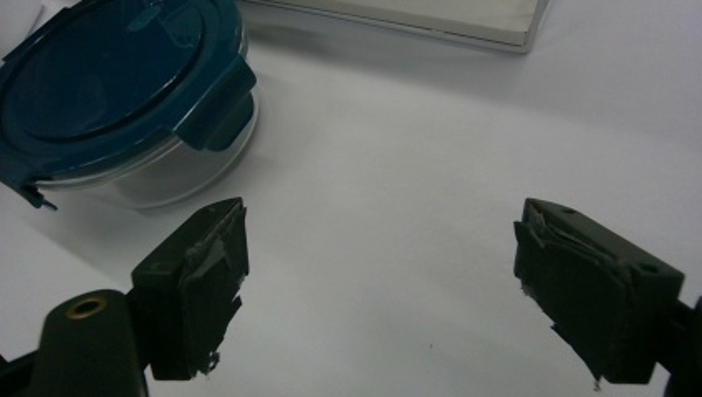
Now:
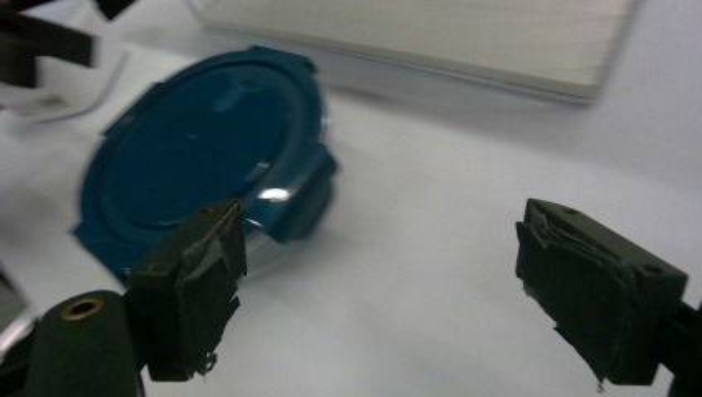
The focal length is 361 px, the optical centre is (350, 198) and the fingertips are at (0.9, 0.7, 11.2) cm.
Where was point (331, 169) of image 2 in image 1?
[252, 81]
